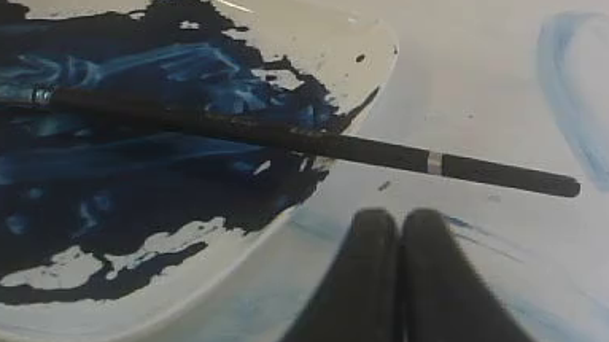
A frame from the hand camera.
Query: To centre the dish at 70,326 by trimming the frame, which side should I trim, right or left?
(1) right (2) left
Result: 1
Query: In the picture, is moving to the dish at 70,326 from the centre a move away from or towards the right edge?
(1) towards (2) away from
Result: 2
